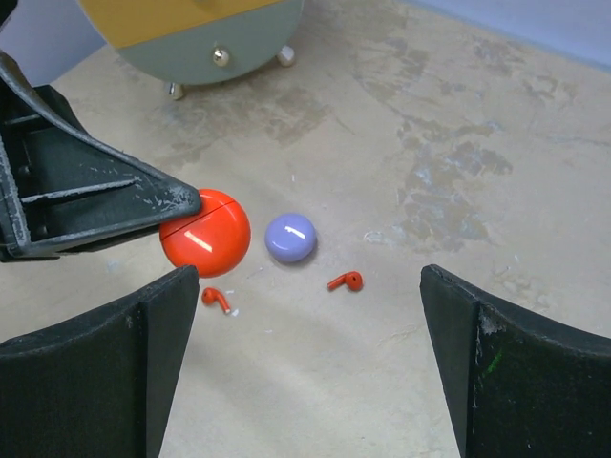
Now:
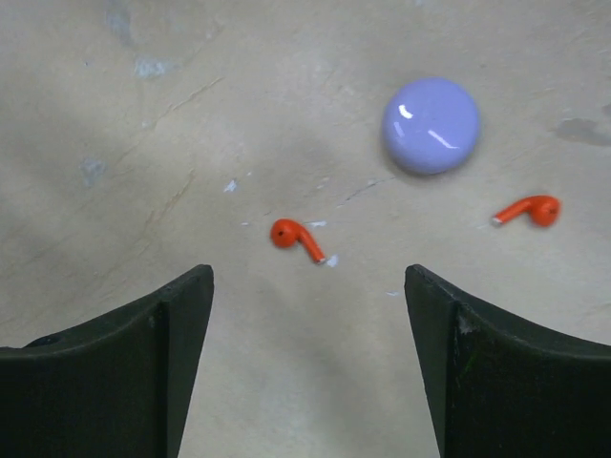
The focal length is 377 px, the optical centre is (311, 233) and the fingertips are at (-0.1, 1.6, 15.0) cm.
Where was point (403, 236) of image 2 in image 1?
[277, 297]
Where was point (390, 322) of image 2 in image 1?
[266, 349]
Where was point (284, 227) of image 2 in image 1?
[208, 291]
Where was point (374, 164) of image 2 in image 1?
[263, 259]
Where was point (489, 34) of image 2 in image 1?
[328, 192]
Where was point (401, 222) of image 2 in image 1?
[276, 290]
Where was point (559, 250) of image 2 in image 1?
[365, 304]
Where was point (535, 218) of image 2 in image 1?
[350, 285]
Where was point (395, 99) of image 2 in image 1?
[272, 223]
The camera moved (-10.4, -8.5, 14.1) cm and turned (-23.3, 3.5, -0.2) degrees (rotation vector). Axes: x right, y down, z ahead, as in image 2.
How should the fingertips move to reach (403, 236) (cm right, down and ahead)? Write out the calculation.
Same point in image 1: (277, 297)
Lens distortion: small
With the camera's turn undone = (277, 297) rotated by (23.3, -3.5, 0.2) degrees = (253, 141)
Shift in x = 253 - 403 = -150 px
Pixels from centre = 253 - 311 = -58 px
Depth = (focal length · move right - pixels from centre · move ahead) / shift = (377 · (-10.4) - (-58) · 14.1) / (-150) = (-3920.8 - (-817.8)) / (-150) = -3103 / (-150) = 20.7 cm
Right of the camera = (x - centre x) · depth / focal length = (403 - 311) · 20.7 / 377 = 5.1 cm
Down from the camera = (y - centre y) · depth / focal length = (236 - 233) · 20.7 / 377 = 0.2 cm
Offset = (right, down, depth) - fingertips = (5.1, 0.2, 20.7) - (-0.1, 1.6, 15.0) = (5.2, -1.4, 5.7) cm
If I closed now, would that point be between the fingertips? no
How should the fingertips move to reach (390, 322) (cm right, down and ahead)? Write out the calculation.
Same point in image 1: (266, 349)
Lens distortion: small
With the camera's turn undone = (266, 349) rotated by (23.3, -3.5, 0.2) degrees = (244, 192)
Shift in x = 244 - 390 = -146 px
Pixels from centre = 244 - 311 = -67 px
Depth = (focal length · move right - pixels from centre · move ahead) / shift = (377 · (-10.4) - (-67) · 14.1) / (-146) = (-3920.8 - (-944.7)) / (-146) = -2976.1 / (-146) = 20.4 cm
Right of the camera = (x - centre x) · depth / focal length = (390 - 311) · 20.4 / 377 = 4.3 cm
Down from the camera = (y - centre y) · depth / focal length = (322 - 233) · 20.4 / 377 = 4.8 cm
Offset = (right, down, depth) - fingertips = (4.3, 4.8, 20.4) - (-0.1, 1.6, 15.0) = (4.4, 3.2, 5.4) cm
If I closed now, would that point be between the fingertips? no
